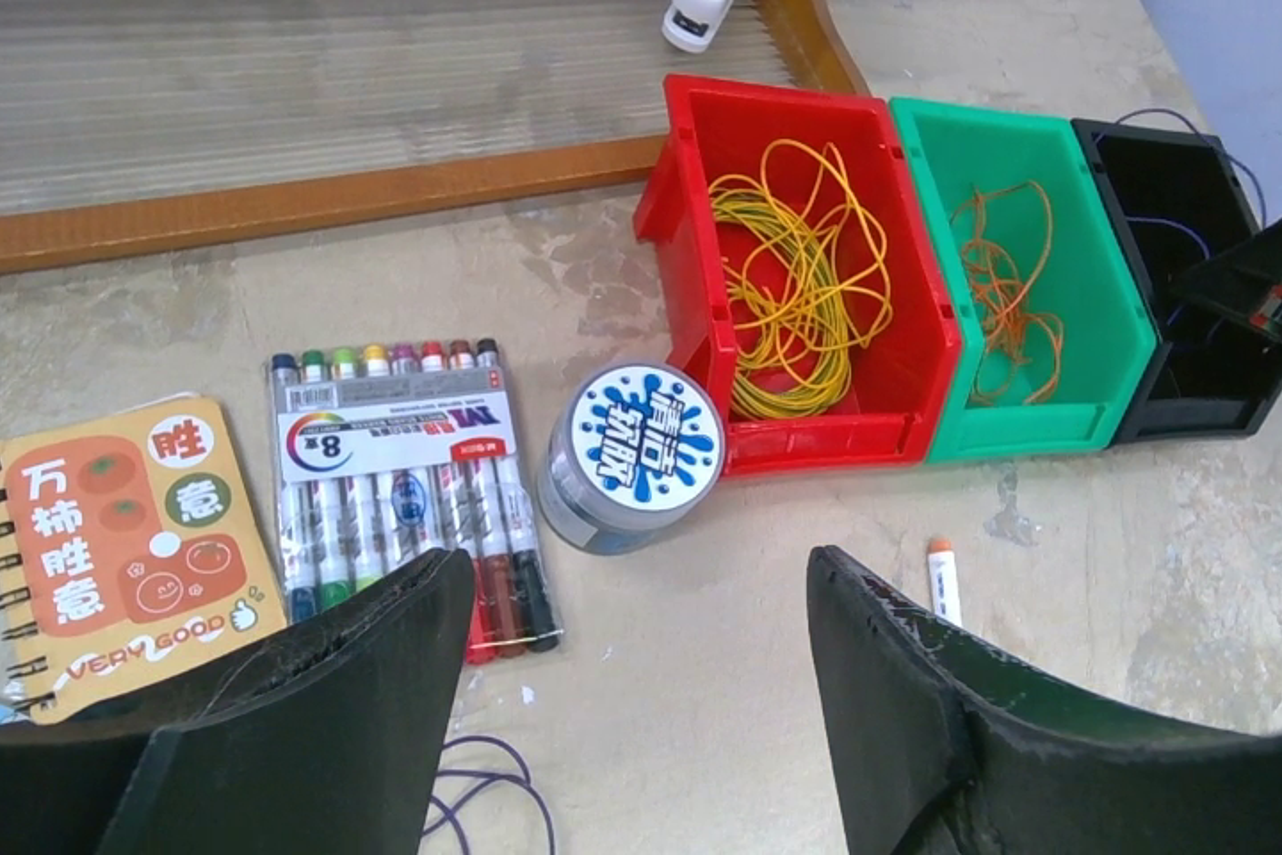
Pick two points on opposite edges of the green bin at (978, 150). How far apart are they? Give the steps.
True size ≈ 18.2 cm
Opposite edges: (1012, 115), (1046, 454)
Size in the image = √((1046 - 1012)² + (454 - 115)²) = 341 px
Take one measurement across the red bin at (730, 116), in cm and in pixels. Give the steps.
True size ≈ 18.4 cm
Opposite edges: (747, 84), (844, 465)
Size in the image = √((844 - 747)² + (465 - 84)²) = 393 px
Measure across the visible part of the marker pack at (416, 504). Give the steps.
True size ≈ 9.7 cm
Opposite edges: (278, 520), (527, 492)
Size in the image = √((527 - 278)² + (520 - 492)²) = 251 px
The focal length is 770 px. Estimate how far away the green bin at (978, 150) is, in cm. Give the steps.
Distance from the camera = focal length · true size / size in the image = 770 · 18.2 / 341 = 41.1 cm
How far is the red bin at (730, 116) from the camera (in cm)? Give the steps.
Distance from the camera = focal length · true size / size in the image = 770 · 18.4 / 393 = 36.1 cm
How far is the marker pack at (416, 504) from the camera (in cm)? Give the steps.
Distance from the camera = focal length · true size / size in the image = 770 · 9.7 / 251 = 29.8 cm
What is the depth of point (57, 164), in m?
0.327
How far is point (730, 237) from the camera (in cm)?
41.3
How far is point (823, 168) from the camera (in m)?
0.401
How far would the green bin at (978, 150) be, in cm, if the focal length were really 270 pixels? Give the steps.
Distance from the camera = focal length · true size / size in the image = 270 · 18.2 / 341 = 14.4 cm
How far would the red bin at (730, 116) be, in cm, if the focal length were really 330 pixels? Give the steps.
Distance from the camera = focal length · true size / size in the image = 330 · 18.4 / 393 = 15.5 cm
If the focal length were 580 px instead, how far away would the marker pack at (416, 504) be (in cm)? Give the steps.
Distance from the camera = focal length · true size / size in the image = 580 · 9.7 / 251 = 22.4 cm
